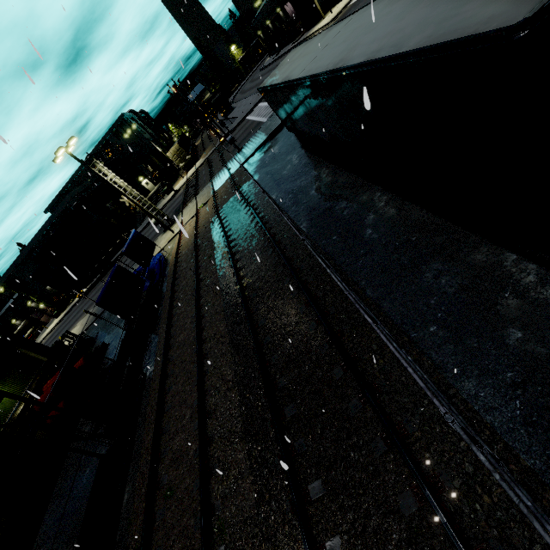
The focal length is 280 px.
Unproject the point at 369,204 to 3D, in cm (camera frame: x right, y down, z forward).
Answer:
(319, -238, 923)

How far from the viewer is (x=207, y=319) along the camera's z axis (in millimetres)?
11219

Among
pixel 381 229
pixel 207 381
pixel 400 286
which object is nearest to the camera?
pixel 400 286

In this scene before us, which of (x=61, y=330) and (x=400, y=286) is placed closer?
(x=400, y=286)

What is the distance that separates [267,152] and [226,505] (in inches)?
818

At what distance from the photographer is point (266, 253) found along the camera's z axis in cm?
1110

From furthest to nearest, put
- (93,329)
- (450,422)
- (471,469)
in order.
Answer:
(93,329), (471,469), (450,422)

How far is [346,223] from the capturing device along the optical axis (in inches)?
372

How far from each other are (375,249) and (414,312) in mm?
2458

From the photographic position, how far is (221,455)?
671 cm

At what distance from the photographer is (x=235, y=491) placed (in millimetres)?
5930

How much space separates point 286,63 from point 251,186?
6.84m

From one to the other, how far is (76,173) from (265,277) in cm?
7790

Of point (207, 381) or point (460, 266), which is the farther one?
point (207, 381)

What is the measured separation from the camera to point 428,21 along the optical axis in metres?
4.12

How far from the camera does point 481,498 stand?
350cm

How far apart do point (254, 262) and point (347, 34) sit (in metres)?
7.66

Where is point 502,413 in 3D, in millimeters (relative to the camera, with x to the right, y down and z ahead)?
(3248, 1983, 3930)

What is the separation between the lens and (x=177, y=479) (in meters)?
7.22

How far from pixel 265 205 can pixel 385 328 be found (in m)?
10.2

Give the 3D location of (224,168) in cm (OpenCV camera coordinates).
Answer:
(-500, -1063, 2733)

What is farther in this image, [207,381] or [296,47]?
[296,47]

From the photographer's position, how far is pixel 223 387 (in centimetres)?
818
